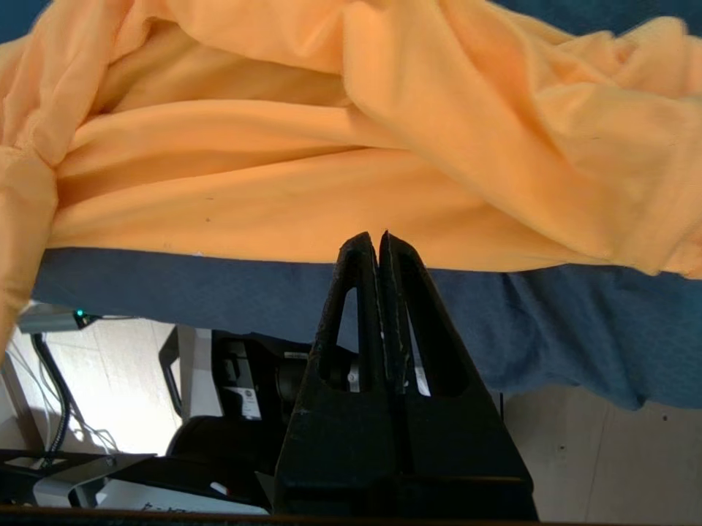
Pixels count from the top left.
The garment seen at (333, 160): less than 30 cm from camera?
yes

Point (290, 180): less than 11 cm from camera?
no

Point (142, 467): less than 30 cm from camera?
no

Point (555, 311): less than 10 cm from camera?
no

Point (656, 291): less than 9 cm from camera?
no

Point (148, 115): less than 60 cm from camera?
yes

